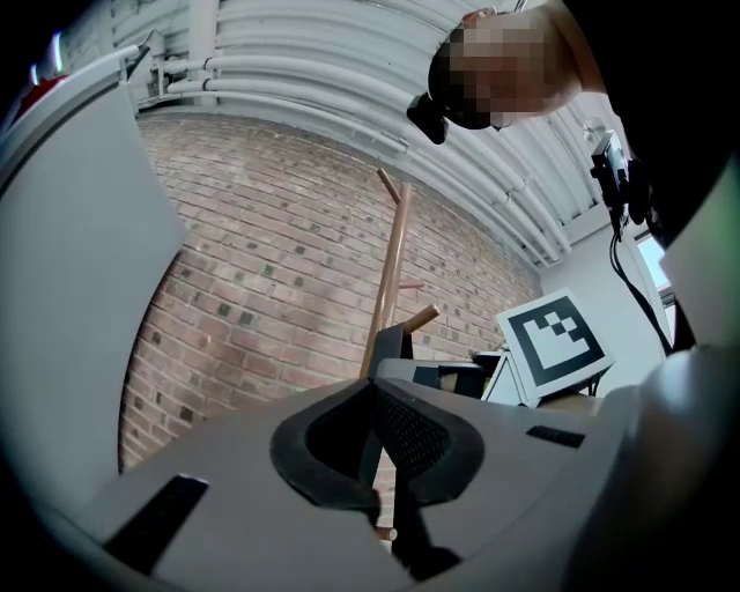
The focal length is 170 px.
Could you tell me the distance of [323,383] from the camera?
0.49 meters

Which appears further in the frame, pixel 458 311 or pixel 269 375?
pixel 458 311

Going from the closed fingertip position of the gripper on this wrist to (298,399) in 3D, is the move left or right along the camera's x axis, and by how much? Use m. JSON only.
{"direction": "left", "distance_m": 0.043}

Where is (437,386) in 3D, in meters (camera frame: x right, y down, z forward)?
(0.054, 0.074, 0.127)

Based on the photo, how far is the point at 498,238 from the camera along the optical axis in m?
1.34

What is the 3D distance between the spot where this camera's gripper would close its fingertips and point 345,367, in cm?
46.3

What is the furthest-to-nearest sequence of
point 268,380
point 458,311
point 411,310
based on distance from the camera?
point 458,311 → point 411,310 → point 268,380

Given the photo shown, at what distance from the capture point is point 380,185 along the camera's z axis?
0.91m

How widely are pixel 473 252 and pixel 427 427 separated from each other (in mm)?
1231

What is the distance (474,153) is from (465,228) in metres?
0.55

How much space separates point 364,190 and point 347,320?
69.4 centimetres

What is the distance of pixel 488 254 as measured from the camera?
3.703 ft

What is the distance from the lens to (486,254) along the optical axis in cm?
111.4

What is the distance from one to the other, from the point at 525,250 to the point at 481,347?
141.5 centimetres

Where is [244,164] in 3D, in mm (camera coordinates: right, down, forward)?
(-612, -635, 619)

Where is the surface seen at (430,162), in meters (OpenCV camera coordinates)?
(0.404, -0.895, 0.975)

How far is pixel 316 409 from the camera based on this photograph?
67 millimetres

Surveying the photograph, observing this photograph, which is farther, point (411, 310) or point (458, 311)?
point (458, 311)

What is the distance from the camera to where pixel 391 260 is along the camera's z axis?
29.7 cm

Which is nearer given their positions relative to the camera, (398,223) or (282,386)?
(398,223)

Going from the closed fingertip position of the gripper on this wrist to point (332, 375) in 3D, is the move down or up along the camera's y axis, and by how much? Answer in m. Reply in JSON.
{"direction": "down", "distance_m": 0.196}

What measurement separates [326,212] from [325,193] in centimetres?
12.1

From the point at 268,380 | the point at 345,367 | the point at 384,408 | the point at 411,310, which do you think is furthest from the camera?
the point at 411,310

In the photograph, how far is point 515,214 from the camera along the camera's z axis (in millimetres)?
1070

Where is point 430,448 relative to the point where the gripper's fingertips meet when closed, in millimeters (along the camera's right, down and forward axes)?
(17, 10, -54)

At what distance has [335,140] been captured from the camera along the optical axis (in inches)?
36.87

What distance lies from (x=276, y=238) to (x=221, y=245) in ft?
0.66
